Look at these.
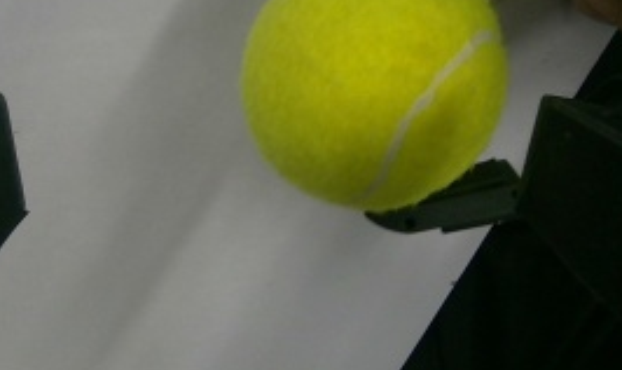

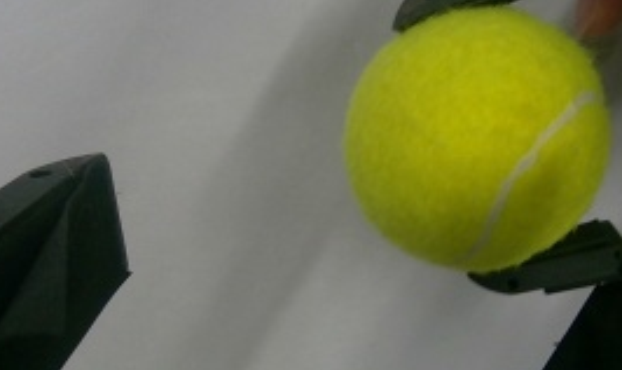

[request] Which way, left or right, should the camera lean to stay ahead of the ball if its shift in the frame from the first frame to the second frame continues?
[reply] Right.
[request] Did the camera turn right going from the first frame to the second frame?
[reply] No.
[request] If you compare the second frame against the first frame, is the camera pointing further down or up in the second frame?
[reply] Up.
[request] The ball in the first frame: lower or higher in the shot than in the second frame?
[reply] Higher.
